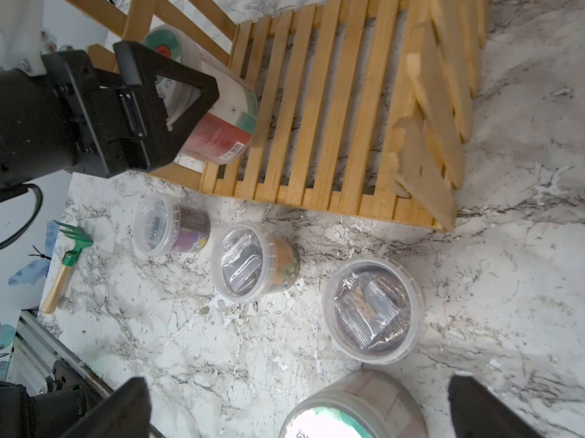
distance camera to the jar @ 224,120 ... 268 mm
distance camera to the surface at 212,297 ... 388 mm
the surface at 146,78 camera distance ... 178 mm
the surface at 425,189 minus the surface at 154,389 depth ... -261 mm
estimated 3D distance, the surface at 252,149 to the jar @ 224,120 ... 97 mm
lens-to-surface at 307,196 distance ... 315 mm
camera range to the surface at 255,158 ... 359 mm
